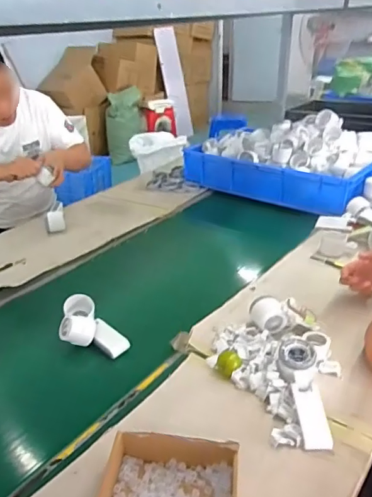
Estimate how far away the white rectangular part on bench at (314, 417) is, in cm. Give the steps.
Edge pixels: (313, 382), (327, 451)
Actual size ≈ 9.9 cm
Size in pixels = √((327 - 313)² + (451 - 382)²) = 70 px
Focal length ≈ 460 px
Distance from the camera = focal length × actual size / size in pixels = 460 × 9.9 / 70 = 65.1 cm
